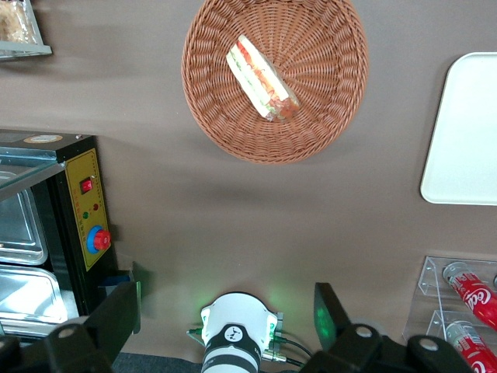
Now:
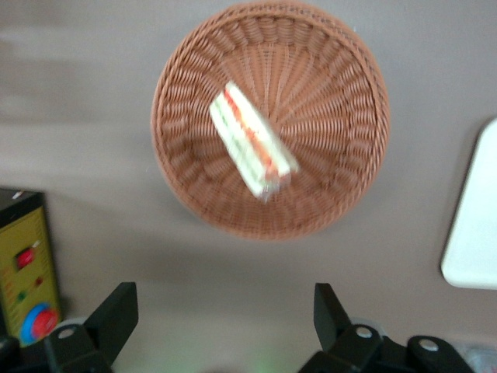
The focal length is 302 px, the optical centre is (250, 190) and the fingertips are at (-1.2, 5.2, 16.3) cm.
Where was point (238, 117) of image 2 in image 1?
[249, 60]
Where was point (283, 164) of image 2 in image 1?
[283, 93]
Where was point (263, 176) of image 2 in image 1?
[268, 102]
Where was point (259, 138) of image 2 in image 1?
[265, 74]
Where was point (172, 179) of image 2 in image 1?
[199, 116]
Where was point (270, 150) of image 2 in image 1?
[274, 83]
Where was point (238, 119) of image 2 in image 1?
[248, 62]
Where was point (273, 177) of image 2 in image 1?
[276, 102]
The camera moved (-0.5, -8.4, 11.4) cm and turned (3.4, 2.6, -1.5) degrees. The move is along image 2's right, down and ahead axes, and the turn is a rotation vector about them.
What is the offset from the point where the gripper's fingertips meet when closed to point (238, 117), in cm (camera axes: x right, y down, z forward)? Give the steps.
Match in image 1: (249, 60)
Lens distortion: small
With the camera's turn undone = (249, 60) rotated by (-3.4, -2.6, 1.5) degrees = (239, 80)
Shift in y = 80 - 117 = -37 px
Pixels from centre = 80 - 190 = -110 px
Depth = (focal length * move down - pixels from centre * move ahead) / shift = (302 * (-8.4) - (-110) * 11.4) / (-37) = (-2536.8 - (-1254)) / (-37) = -1282.8 / (-37) = 34.7 cm
Right of the camera = (x - centre x) * depth / focal length = (238 - 250) * 34.7 / 302 = -1.4 cm
Down from the camera = (y - centre y) * depth / focal length = (117 - 190) * 34.7 / 302 = -8.4 cm
Offset = (right, down, depth) - fingertips = (-1.4, -8.4, 34.7) - (-1.2, 5.2, 16.3) = (-0.2, -13.6, 18.4) cm
Between the fingers? no
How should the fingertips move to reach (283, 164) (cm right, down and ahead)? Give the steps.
Match in image 1: (283, 93)
Lens distortion: small
With the camera's turn undone = (283, 93) rotated by (-3.4, -2.6, 1.5) degrees = (271, 113)
Shift in y = 113 - 164 = -51 px
Pixels from centre = 113 - 190 = -77 px
Depth = (focal length * move down - pixels from centre * move ahead) / shift = (302 * (-8.4) - (-77) * 11.4) / (-51) = (-2536.8 - (-877.8)) / (-51) = -1659 / (-51) = 32.5 cm
Right of the camera = (x - centre x) * depth / focal length = (283 - 250) * 32.5 / 302 = 3.6 cm
Down from the camera = (y - centre y) * depth / focal length = (164 - 190) * 32.5 / 302 = -2.8 cm
Offset = (right, down, depth) - fingertips = (3.6, -2.8, 32.5) - (-1.2, 5.2, 16.3) = (4.8, -8.0, 16.2) cm
Between the fingers? no
